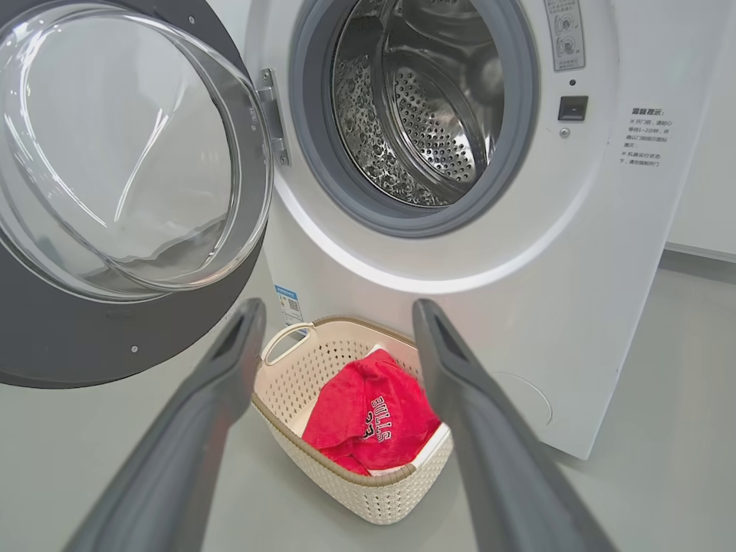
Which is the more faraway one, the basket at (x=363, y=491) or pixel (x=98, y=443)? pixel (x=98, y=443)
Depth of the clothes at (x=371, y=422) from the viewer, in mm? 497 mm
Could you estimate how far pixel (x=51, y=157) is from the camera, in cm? 27.1 cm
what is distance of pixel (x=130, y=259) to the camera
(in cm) 31.4 cm
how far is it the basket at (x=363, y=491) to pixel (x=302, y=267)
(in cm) 36.9 cm
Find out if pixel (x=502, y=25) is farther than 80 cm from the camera no
